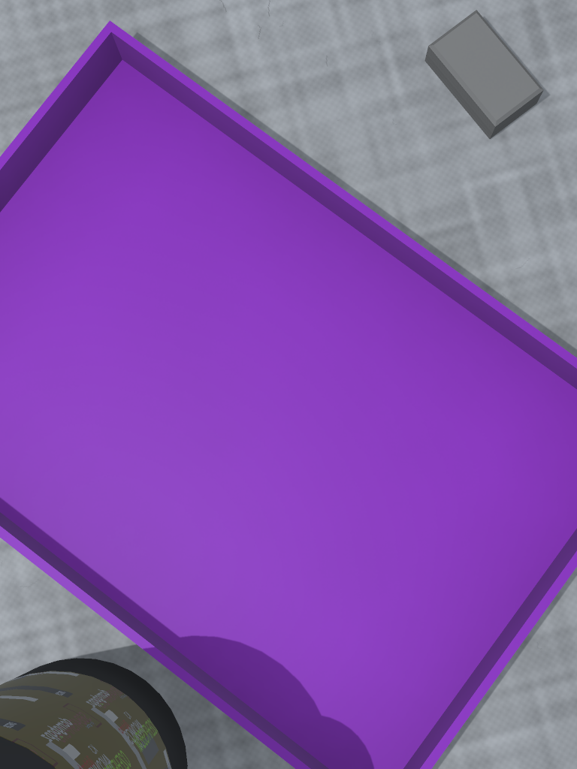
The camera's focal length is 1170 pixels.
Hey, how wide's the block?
About 2.5 cm.
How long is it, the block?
About 4.0 cm.
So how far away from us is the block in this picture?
About 41.8 cm.
